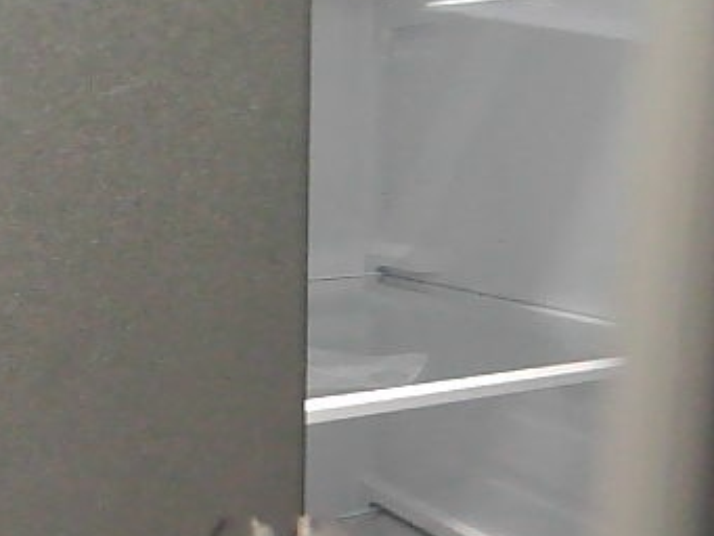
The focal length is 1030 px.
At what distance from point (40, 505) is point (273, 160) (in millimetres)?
134

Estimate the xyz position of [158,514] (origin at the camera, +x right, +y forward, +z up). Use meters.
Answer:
(-0.066, 0.336, -0.082)

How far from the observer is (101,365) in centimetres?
32.1

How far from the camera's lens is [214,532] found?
32.6cm

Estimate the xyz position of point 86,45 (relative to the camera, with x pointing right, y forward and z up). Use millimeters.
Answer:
(-81, 306, 67)

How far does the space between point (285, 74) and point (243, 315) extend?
80 millimetres

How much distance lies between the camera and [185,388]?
335 mm

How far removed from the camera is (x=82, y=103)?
0.31 meters

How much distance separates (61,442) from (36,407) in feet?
0.05

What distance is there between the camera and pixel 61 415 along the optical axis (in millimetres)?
318

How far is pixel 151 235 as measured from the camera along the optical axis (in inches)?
12.78

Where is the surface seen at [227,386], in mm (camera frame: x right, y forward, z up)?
(-43, 341, -40)

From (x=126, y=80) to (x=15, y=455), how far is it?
12.1 cm

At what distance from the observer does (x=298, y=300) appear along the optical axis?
35.1cm

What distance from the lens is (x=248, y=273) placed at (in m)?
0.34

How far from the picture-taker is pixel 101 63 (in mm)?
309
